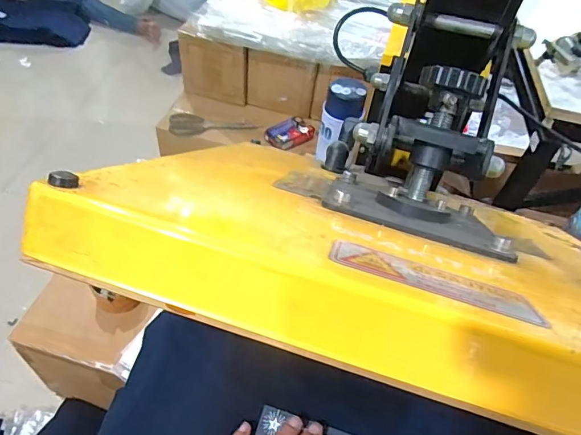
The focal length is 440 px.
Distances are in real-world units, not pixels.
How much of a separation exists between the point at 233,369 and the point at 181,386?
0.051 m

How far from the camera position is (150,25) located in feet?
6.763

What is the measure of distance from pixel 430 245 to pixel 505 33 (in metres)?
0.219

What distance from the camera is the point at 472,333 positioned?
17.8cm

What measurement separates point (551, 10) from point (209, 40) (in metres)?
0.727

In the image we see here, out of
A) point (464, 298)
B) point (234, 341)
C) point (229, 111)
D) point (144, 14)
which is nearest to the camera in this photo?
point (464, 298)

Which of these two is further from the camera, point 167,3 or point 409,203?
point 167,3

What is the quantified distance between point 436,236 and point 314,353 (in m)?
0.153

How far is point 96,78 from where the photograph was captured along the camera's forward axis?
1.977m

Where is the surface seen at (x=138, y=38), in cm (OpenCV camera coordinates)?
(-72.4, -85.4, 211.1)

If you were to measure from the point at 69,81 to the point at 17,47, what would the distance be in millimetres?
275

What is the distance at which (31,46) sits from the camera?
1.992 metres

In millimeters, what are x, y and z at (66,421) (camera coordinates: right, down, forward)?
(-399, 363, 788)

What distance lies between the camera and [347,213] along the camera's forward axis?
0.303 meters

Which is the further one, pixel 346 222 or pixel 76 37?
pixel 76 37

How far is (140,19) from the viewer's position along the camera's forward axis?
7.131ft

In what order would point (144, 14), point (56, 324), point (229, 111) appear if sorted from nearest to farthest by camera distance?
point (56, 324), point (229, 111), point (144, 14)

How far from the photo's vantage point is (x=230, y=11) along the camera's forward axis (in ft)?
2.934

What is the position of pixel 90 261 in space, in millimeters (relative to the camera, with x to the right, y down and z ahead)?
(-91, 20, 202)

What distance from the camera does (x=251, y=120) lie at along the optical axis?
1025mm

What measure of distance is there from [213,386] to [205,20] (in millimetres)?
714

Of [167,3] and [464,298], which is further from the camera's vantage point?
[167,3]

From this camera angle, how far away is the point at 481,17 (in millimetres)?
384
